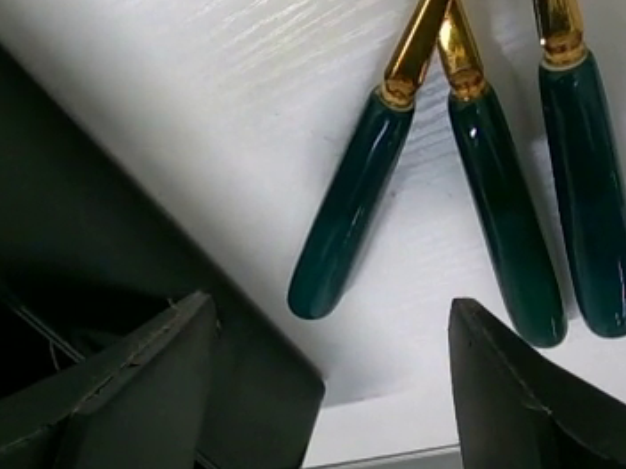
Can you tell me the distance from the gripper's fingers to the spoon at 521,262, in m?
~0.051 m

